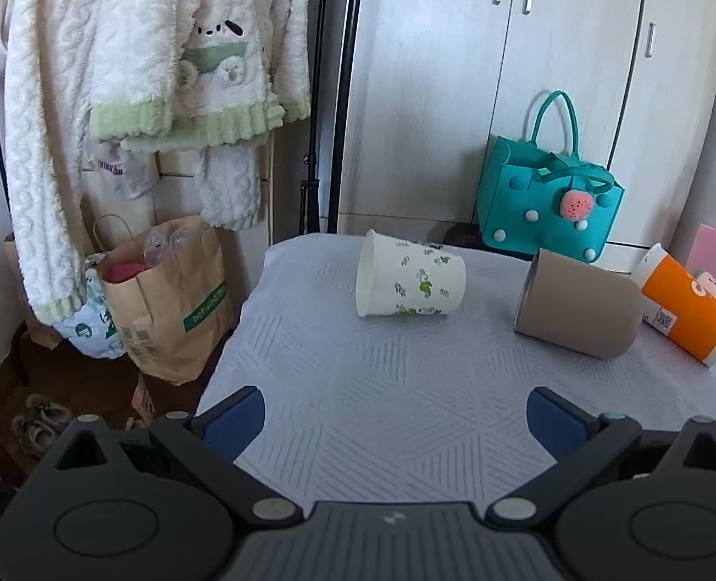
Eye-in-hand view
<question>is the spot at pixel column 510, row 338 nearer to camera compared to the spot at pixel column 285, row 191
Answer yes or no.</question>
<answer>yes</answer>
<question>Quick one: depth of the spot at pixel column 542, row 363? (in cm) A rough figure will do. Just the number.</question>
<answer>30</answer>
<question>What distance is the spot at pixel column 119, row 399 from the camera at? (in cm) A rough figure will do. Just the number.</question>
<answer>93</answer>
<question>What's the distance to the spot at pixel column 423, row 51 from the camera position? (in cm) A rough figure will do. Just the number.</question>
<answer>75</answer>
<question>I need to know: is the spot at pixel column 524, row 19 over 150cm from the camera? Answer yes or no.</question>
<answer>no</answer>
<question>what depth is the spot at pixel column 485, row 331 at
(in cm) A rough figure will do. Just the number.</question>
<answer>33</answer>
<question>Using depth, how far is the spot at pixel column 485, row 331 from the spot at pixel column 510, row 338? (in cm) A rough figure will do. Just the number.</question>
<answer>2</answer>
